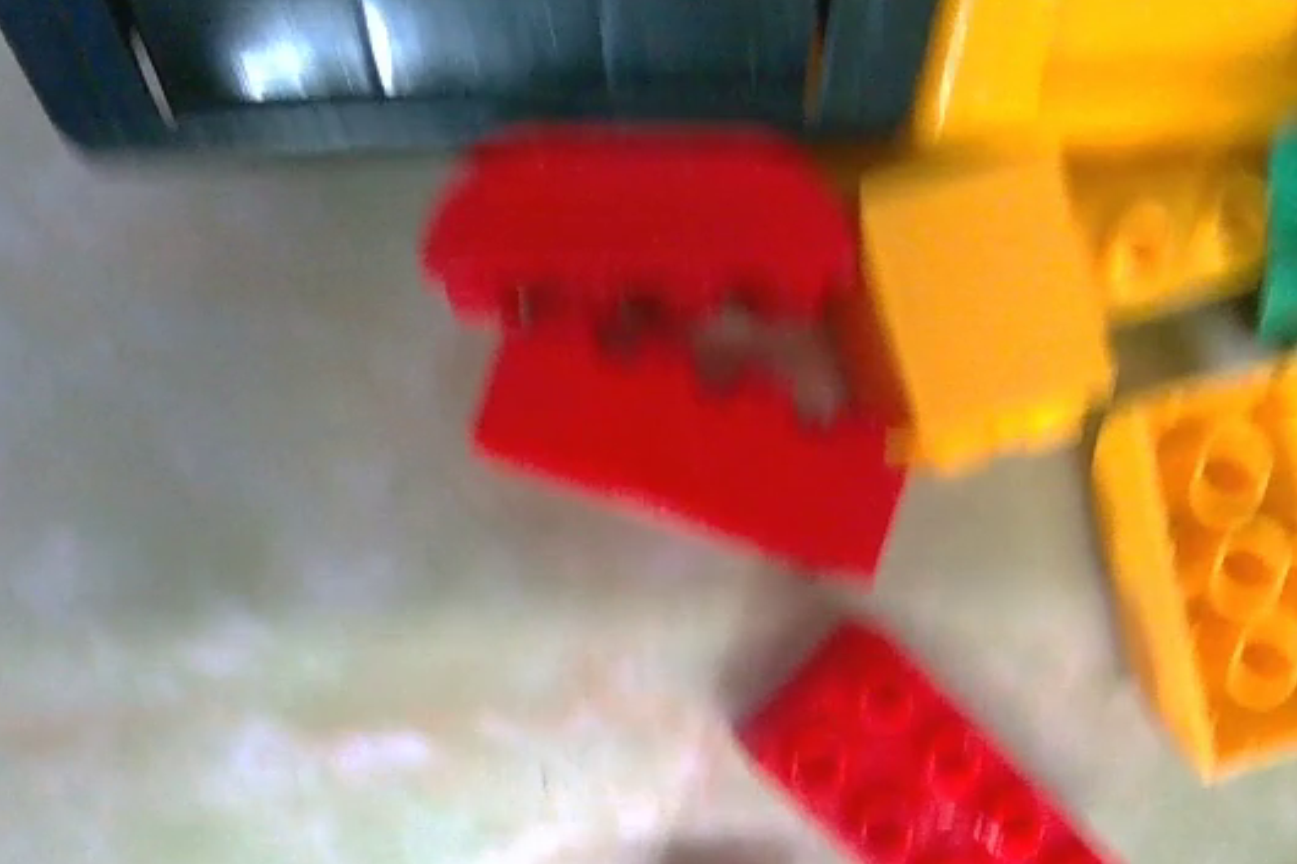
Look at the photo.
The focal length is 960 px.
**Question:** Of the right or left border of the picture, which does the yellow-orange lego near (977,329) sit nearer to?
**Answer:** right

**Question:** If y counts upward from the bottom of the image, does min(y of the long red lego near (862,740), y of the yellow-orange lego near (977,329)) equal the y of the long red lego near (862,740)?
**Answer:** yes

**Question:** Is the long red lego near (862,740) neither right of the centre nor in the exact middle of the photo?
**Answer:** no

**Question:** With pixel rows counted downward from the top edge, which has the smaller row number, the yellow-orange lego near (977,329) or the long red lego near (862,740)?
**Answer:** the yellow-orange lego

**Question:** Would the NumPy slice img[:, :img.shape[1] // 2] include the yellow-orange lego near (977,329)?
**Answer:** no

